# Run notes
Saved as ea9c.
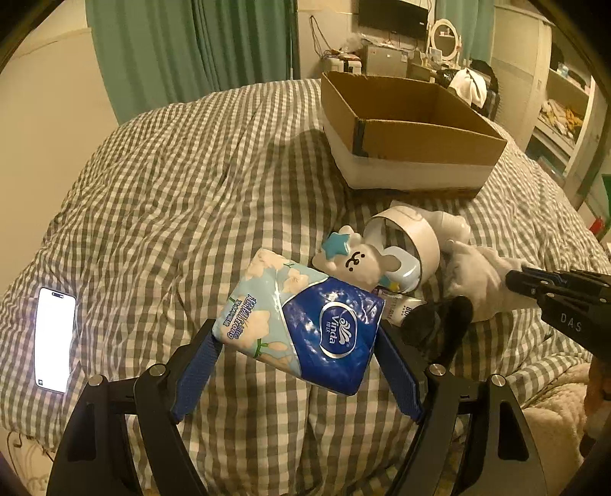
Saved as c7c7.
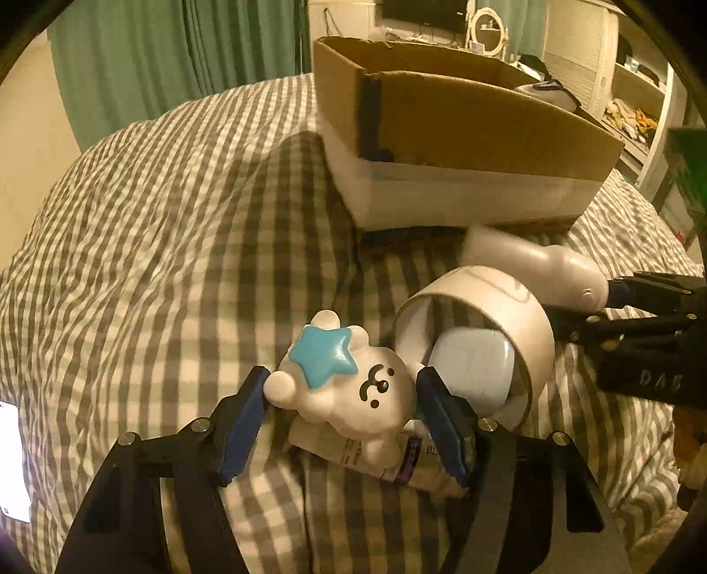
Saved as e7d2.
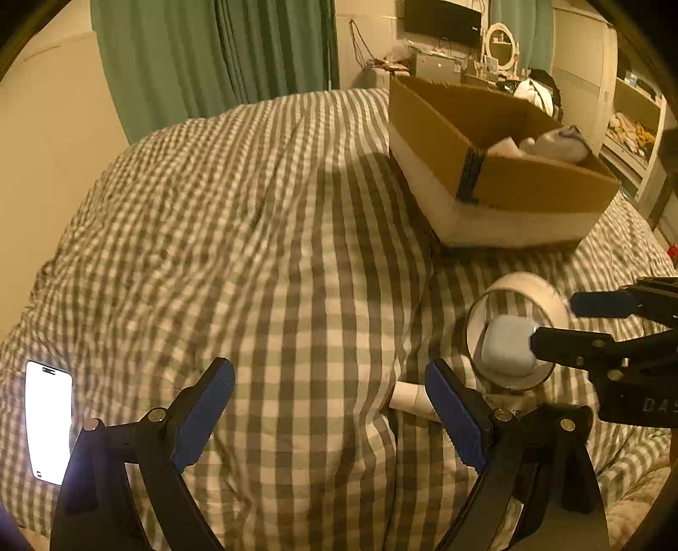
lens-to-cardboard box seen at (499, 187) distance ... 13.0 cm.
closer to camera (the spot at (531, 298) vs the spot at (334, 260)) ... The spot at (531, 298).
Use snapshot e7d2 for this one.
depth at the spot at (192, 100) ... 104.3 cm.
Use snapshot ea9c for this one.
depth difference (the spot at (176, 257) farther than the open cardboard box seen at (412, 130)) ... 6.5 cm.
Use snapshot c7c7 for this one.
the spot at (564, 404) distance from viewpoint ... 11.3 cm.
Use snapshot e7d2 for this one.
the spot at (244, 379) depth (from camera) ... 14.5 cm.
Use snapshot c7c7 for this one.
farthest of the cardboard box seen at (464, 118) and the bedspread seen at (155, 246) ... The bedspread.
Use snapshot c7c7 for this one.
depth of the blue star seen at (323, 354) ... 10.4 cm.
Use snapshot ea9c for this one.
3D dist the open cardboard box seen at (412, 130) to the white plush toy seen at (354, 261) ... 13.7 cm.
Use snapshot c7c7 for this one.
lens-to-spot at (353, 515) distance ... 10.6 cm.
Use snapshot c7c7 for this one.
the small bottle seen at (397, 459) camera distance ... 9.9 cm.
